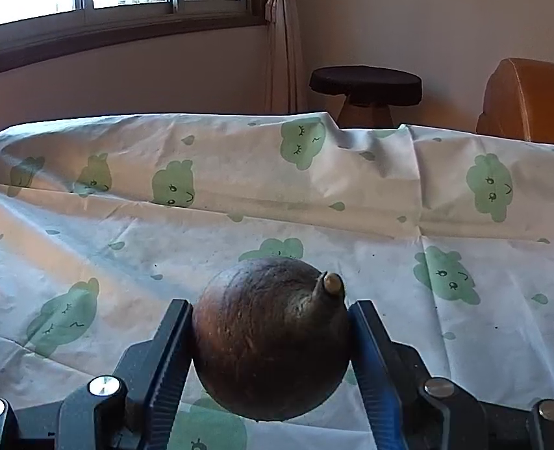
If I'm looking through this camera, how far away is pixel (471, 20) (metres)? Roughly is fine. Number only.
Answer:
1.84
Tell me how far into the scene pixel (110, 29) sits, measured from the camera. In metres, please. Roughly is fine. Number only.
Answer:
1.28
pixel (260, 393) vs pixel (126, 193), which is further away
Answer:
pixel (126, 193)
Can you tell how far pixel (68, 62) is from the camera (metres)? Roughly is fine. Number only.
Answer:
1.16
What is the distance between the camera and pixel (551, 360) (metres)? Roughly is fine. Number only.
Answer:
0.19
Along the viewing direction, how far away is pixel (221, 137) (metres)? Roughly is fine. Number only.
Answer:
0.37
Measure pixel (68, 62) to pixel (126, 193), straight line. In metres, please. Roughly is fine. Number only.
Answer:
1.12
